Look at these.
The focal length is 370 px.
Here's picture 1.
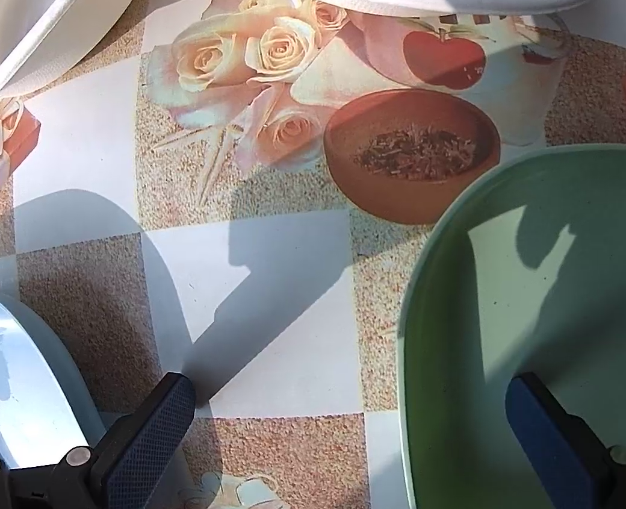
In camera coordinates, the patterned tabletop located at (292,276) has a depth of 10.6 cm.
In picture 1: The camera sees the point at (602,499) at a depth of 4.4 cm.
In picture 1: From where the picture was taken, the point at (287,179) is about 10.4 cm away.
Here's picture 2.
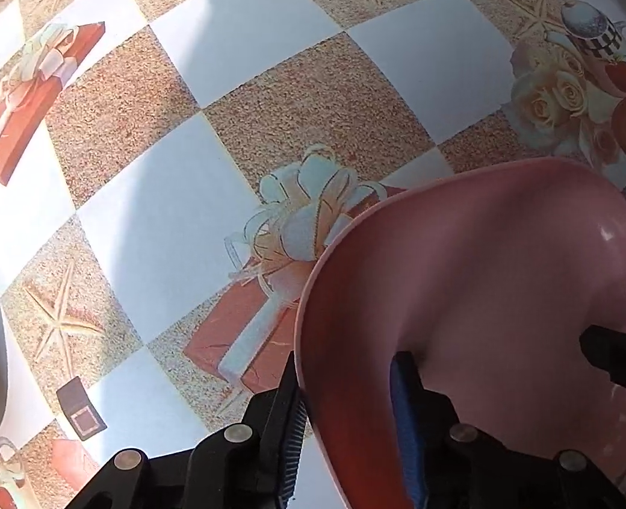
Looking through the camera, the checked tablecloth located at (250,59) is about 15.0 cm away.
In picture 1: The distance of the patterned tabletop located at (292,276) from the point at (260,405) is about 4.3 cm.
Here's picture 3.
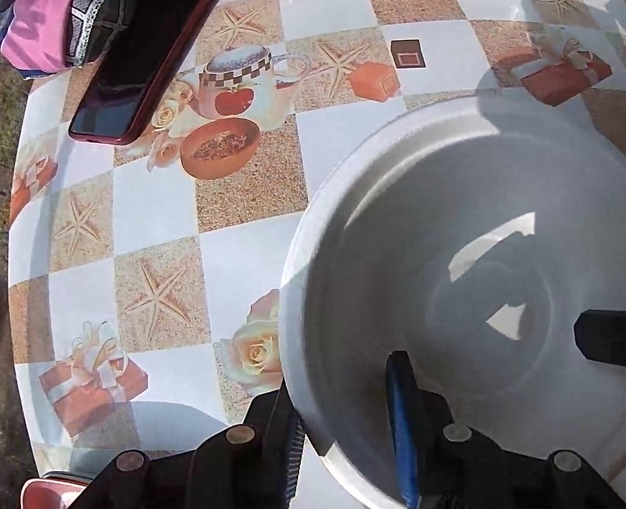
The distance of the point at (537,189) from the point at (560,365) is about 6.9 cm.
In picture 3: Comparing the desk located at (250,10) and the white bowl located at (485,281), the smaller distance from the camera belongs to the white bowl.
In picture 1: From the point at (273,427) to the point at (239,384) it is 1.8 cm.
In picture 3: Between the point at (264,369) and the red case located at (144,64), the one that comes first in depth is the point at (264,369).
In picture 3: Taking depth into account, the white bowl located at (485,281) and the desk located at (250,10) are 23.7 cm apart.
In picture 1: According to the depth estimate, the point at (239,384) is 11.1 cm from the camera.
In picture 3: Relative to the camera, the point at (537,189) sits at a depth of 11.1 cm.
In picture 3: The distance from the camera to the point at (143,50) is 22.4 cm.
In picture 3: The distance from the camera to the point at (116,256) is 20.5 cm.
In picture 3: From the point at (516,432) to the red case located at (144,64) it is 30.2 cm.
